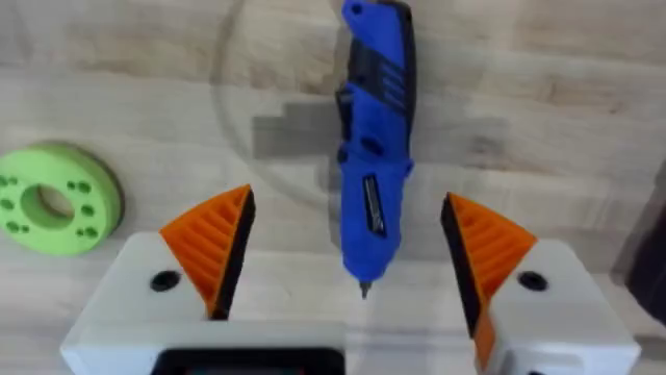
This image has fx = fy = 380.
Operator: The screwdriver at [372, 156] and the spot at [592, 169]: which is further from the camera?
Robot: spot at [592, 169]
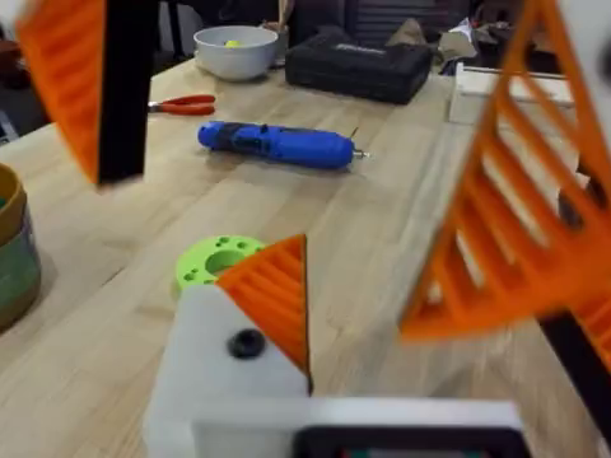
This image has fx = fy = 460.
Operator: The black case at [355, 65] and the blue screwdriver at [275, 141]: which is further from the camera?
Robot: black case
